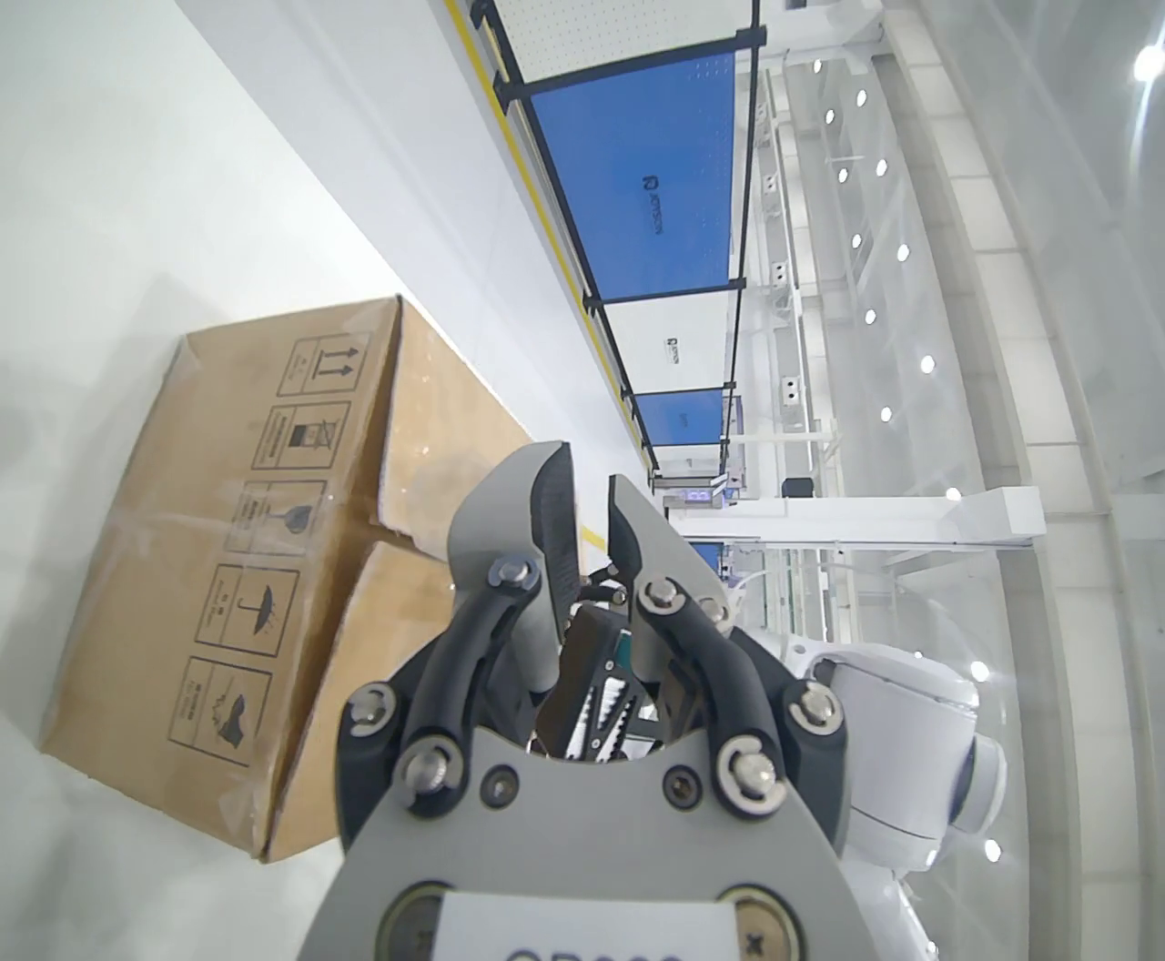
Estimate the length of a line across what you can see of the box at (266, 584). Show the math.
Actual span: about 23.0 cm
Opposite edges: (162, 811), (398, 298)
Span in pixels = sqrt((398 - 162)^2 + (811 - 298)^2) = 565 px
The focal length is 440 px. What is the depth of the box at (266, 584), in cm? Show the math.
Distance = focal length * actual span / span in pixels = 440 * 23.0 / 565 = 17.9 cm
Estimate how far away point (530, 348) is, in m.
2.258
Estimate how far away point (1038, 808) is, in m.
3.741
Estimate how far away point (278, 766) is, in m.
0.146
